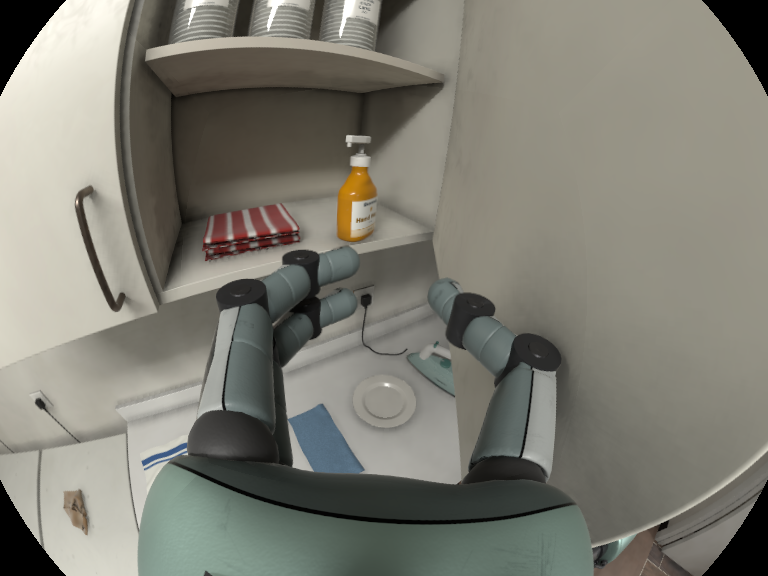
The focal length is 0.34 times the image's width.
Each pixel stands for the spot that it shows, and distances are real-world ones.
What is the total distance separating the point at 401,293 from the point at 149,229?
895 mm

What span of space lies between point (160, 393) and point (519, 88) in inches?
41.55

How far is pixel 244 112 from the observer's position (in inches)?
15.98

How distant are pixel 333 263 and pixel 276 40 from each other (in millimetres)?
311

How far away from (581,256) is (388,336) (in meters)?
1.025

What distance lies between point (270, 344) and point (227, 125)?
1.886 ft

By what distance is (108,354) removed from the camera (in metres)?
0.418

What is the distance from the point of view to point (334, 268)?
0.109 meters

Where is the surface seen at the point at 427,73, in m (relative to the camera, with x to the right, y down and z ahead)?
(0.071, -0.349, 0.315)

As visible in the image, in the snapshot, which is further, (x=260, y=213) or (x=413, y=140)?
(x=413, y=140)

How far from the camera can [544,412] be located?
0.054 m

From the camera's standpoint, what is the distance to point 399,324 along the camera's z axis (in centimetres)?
110.4

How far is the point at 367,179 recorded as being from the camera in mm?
369

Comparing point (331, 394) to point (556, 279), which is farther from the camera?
point (331, 394)

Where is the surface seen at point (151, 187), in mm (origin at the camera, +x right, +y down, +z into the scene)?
(-315, -136, 230)

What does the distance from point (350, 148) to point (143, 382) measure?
94.4 centimetres

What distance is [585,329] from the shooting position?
6.6cm

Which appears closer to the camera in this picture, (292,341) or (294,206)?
(292,341)

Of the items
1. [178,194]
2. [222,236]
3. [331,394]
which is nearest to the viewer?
[222,236]

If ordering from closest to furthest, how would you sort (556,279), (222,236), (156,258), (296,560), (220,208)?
(296,560), (556,279), (156,258), (222,236), (220,208)

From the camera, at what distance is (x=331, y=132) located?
54.7 centimetres

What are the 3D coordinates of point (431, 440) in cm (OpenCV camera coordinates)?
(14.6, 46.8, 69.0)

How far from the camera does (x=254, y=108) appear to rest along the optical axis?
0.413 m
